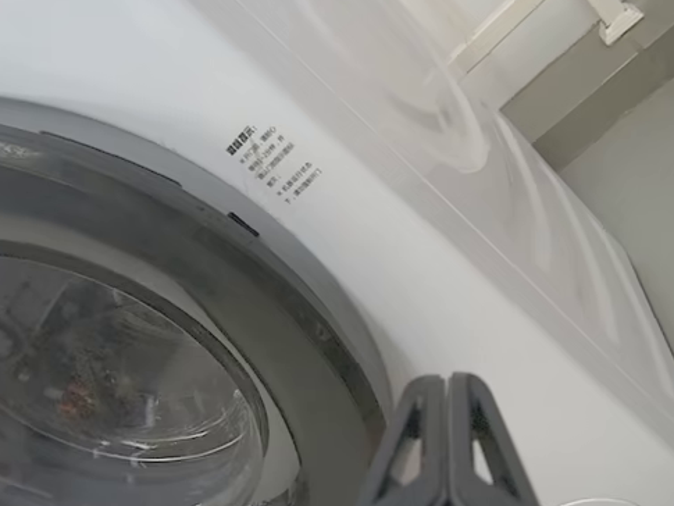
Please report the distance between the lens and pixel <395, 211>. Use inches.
14.5 in
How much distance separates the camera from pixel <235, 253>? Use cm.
34.4 cm
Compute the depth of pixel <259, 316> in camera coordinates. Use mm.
362 mm
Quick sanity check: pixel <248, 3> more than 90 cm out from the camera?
no
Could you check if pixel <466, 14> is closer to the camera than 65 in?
yes
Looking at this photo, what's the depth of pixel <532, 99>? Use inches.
42.8 in
